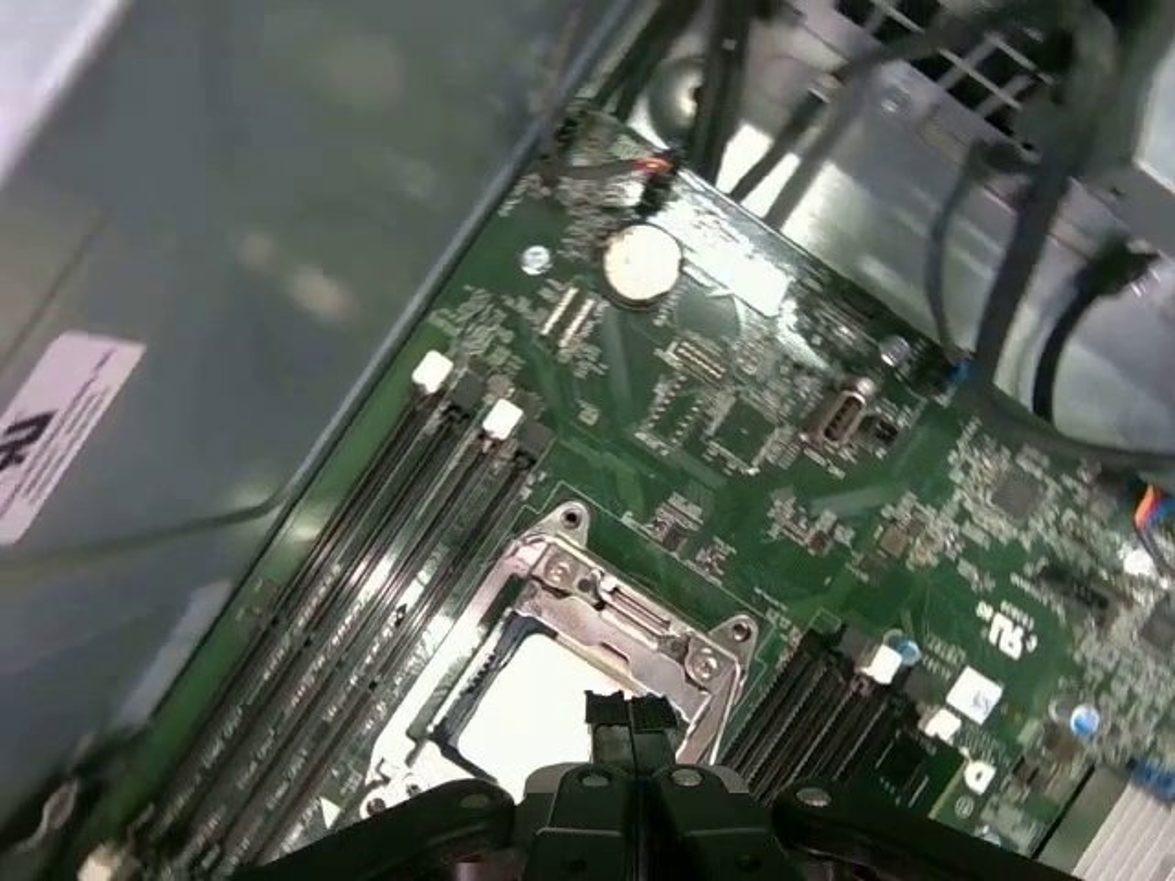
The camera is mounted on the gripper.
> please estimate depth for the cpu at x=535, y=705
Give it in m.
0.190
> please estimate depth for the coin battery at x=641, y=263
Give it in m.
0.191
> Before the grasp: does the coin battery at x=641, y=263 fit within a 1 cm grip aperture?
nope
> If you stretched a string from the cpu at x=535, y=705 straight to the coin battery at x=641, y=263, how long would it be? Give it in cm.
11.9
